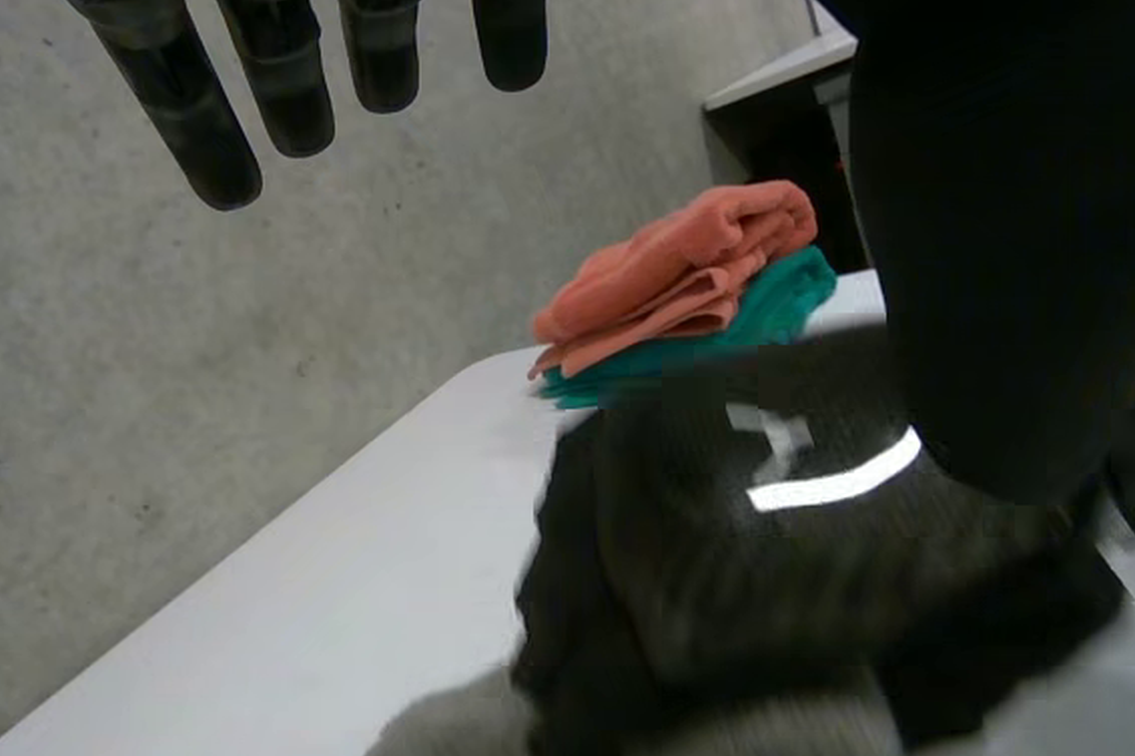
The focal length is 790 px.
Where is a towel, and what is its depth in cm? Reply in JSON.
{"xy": [668, 281], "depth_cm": 60.1}
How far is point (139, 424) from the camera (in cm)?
65.7
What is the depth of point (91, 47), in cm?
66.7
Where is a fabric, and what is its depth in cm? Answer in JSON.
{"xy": [781, 297], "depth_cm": 62.8}
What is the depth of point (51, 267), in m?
0.618
